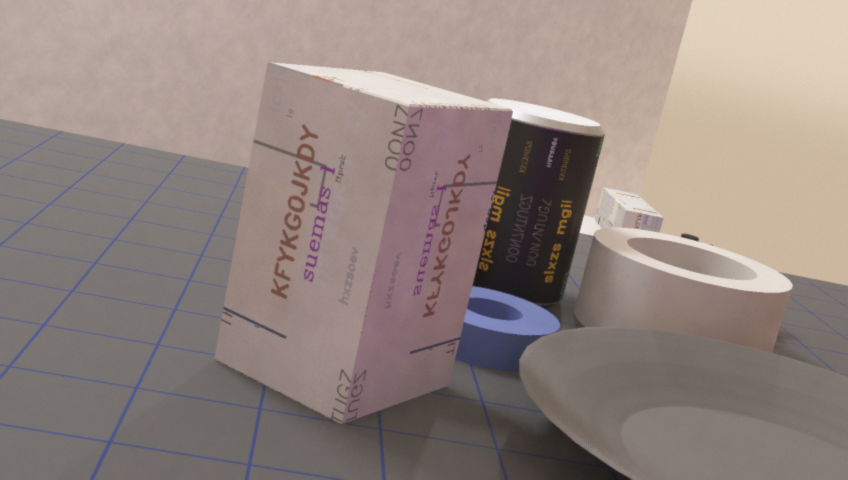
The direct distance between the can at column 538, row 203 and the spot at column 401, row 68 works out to 426.2 centimetres.
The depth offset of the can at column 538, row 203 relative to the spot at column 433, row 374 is 14.1 centimetres.
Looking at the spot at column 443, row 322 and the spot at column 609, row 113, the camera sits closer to the spot at column 443, row 322.
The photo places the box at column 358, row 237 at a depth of 39.4 centimetres.
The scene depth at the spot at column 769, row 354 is 54.1 centimetres.
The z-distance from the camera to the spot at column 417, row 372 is 44.2 centimetres.
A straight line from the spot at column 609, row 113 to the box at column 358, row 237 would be 551.9 centimetres long.
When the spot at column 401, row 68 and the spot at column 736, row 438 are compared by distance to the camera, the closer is the spot at column 736, row 438.
